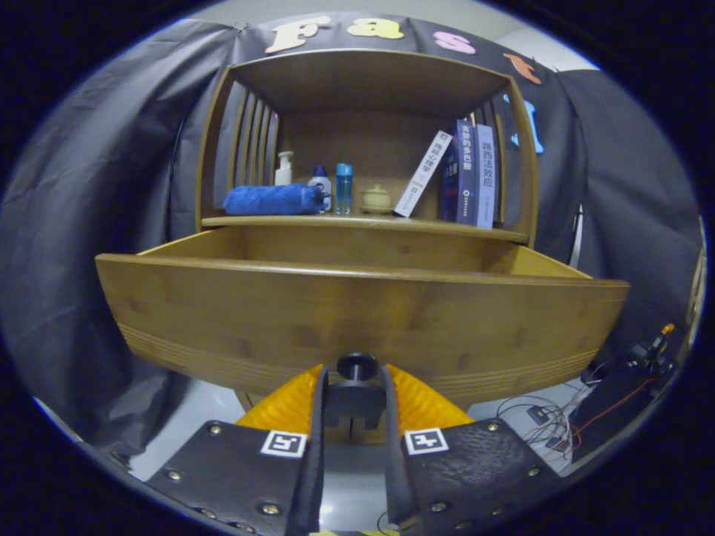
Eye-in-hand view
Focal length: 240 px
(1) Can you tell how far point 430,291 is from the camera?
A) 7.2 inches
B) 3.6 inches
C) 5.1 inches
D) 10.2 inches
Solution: C
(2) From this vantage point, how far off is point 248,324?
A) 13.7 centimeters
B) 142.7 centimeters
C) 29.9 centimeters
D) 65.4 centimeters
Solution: A
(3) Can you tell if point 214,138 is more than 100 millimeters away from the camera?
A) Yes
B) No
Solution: A
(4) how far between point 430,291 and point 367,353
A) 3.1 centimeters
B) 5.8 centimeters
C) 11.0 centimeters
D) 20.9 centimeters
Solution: B
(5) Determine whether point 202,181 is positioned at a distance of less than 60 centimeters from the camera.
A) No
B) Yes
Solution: B
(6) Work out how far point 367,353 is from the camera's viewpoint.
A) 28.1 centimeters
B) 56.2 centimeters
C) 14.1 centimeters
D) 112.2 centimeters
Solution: C
